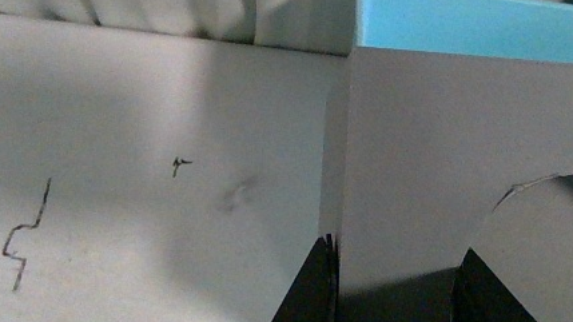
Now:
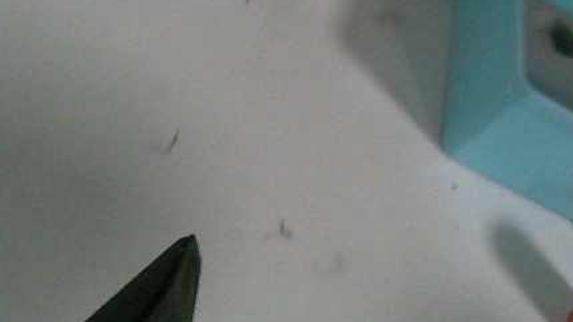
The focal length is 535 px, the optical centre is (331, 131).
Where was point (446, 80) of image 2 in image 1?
hidden
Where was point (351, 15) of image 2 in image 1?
[182, 217]
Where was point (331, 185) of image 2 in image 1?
out of view
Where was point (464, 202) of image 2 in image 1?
out of view
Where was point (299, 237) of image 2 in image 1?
out of view
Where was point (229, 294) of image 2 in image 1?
out of view
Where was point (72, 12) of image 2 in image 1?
out of view
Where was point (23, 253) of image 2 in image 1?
out of view
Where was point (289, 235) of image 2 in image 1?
out of view
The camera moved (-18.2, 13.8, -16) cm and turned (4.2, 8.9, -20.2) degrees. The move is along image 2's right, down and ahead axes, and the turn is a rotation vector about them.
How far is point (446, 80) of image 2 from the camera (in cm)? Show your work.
Match in image 1: hidden, so can't triangulate
Depth ≈ 49.3 cm
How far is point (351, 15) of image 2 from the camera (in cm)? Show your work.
Match in image 1: (182, 217)
Lens distortion: small
With the camera's turn undone = (182, 217) rotated by (-4.2, -8.9, 20.2) degrees = (57, 187)
Parallax in x = 57 − 351 = -294 px
Pixels from centre = 57 − 331 = -274 px
Depth = (focal length × move right − pixels from centre × move ahead) / parallax = (535 × (-18.2) − (-274) × (-16)) / (-294) = (-9737 − 4384) / (-294) = -14121 / (-294) = 48.0 cm
